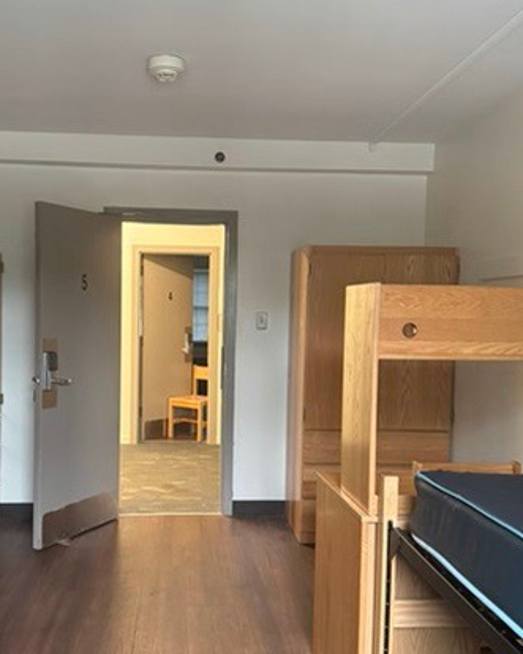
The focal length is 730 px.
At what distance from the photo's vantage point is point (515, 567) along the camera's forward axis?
140 centimetres

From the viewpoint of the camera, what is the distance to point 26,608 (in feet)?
10.3

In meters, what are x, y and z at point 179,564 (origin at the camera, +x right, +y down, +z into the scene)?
(-0.43, 1.26, 3.80)

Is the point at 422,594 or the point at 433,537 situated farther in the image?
the point at 422,594

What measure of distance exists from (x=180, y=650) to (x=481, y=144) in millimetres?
2936

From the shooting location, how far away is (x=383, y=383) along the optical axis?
13.8 ft

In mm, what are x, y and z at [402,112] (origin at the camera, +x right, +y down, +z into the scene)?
(735, -1121, 3972)

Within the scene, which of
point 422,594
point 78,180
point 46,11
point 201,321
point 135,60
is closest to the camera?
point 422,594

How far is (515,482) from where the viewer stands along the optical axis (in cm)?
202

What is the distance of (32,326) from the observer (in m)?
4.61

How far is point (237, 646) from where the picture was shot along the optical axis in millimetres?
2856

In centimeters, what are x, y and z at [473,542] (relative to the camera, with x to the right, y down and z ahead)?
(46, 47, 161)

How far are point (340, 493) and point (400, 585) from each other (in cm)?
37

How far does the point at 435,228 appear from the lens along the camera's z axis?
4.69 meters

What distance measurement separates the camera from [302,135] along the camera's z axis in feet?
14.6

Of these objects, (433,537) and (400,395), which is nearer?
(433,537)

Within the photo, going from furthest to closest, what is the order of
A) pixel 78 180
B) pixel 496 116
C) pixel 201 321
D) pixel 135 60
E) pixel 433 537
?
pixel 201 321 → pixel 78 180 → pixel 496 116 → pixel 135 60 → pixel 433 537

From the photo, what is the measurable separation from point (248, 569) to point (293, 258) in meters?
1.99

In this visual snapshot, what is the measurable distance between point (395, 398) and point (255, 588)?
1366 mm

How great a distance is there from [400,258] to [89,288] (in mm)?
1806

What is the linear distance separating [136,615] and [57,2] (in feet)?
8.08

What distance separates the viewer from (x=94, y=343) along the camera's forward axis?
434 centimetres

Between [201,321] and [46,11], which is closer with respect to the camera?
[46,11]
